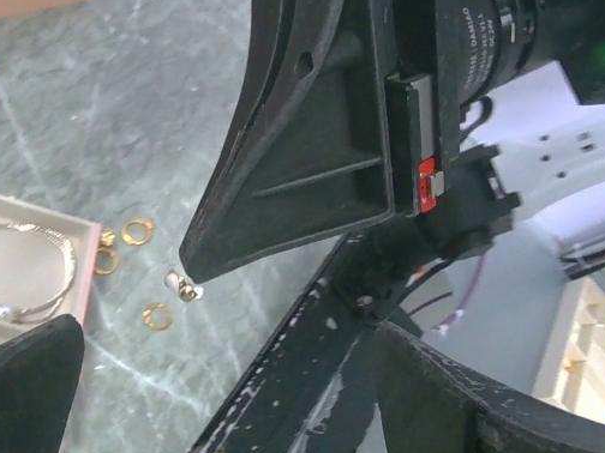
Q1. If the robot shifts sideways to the camera's right, does it go away from or toward the gold jewelry at pixel <136, 222>?
A1. Away from

Q2. Swinging the camera right or left would put the gold jewelry at pixel <136, 222> farther from the centre of view. Which is it?
A2. Right

